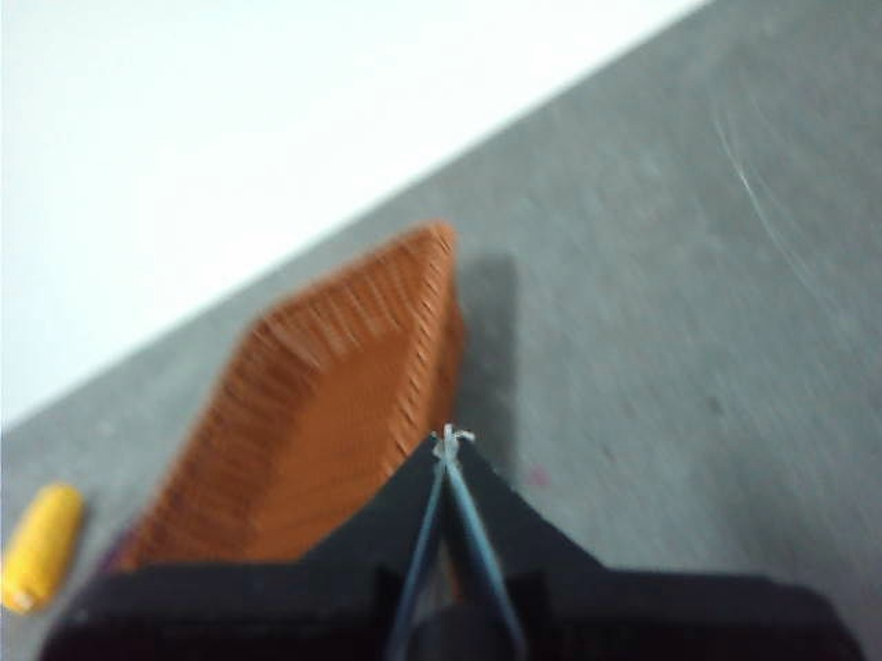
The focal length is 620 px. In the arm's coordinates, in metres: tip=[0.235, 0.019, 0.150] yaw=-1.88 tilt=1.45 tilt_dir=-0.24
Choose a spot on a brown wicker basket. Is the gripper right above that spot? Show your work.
Brown wicker basket: pixel (320, 415)
Where the gripper would land: below the picture
Error right in the picture ~ -0.172 m
Error up in the picture ~ 0.262 m
Picture right, in the arm's axes = (cos(yaw), sin(yaw)) = (cos(-1.88), sin(-1.88)) = (-0.304, -0.953)
Picture up, in the arm's axes = (-sin(yaw), cos(yaw)) = (0.953, -0.304)
Move = error right * picture right + error up * picture up = -0.172 * (-0.304, -0.953) + 0.262 * (0.953, -0.304) = (0.302, 0.084) m
Goal = tip + move = (0.235, 0.019) + (0.302, 0.084) = (0.537, 0.103) m
Length of the move = sqrt(0.302**2 + 0.084**2) = 0.313 m
Lined up (within 0.02 m)? 0.313 >= 0.02, so no
